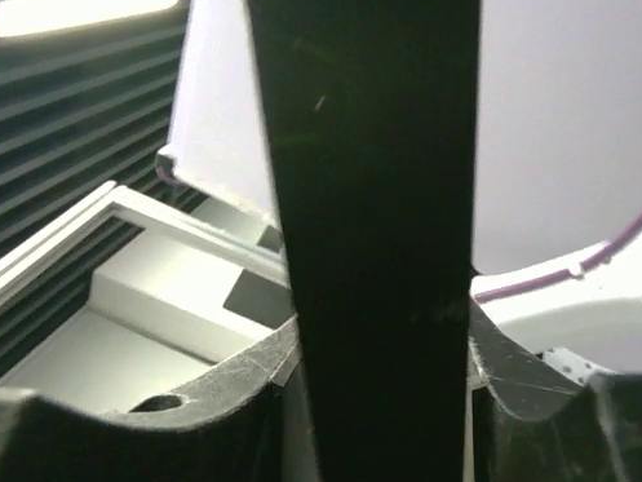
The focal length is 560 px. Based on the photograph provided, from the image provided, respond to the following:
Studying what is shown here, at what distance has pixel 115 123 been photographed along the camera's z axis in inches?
131.07

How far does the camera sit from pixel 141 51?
335.1cm

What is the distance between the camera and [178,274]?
11.493 feet

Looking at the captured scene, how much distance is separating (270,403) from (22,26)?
2675 mm

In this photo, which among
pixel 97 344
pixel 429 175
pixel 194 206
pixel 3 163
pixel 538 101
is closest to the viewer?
pixel 429 175

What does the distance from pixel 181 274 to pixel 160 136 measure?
92.6cm

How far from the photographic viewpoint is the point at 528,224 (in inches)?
28.57

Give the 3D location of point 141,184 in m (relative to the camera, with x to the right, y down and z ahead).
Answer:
(-1.083, -0.354, 3.678)

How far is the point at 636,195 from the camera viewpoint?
65.1 cm

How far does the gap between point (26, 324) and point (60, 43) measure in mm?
1480

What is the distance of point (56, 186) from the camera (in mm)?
3132

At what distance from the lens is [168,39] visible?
11.327 ft

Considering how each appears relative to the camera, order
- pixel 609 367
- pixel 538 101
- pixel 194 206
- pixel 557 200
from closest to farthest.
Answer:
pixel 538 101 < pixel 557 200 < pixel 609 367 < pixel 194 206

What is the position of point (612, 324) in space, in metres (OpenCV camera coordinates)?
(0.197, 0.058, 0.354)

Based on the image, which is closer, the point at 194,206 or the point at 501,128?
the point at 501,128

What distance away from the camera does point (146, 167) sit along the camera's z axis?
12.155 feet

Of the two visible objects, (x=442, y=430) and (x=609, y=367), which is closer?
(x=442, y=430)

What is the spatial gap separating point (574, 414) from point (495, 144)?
687mm

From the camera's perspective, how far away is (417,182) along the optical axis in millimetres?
63

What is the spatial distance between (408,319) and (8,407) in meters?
0.046

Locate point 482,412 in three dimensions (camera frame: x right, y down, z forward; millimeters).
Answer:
(22, 24, 75)

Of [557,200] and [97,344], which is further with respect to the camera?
[97,344]
